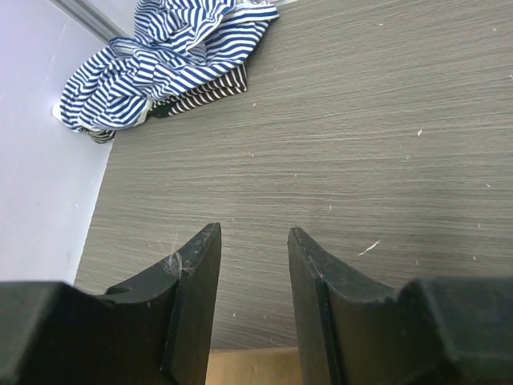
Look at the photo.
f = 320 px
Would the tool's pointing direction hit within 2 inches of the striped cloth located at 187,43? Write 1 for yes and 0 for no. 0
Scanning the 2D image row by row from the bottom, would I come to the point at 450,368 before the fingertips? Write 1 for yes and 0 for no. 1
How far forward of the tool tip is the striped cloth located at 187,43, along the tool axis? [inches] 12.4
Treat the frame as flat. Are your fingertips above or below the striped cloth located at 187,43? below
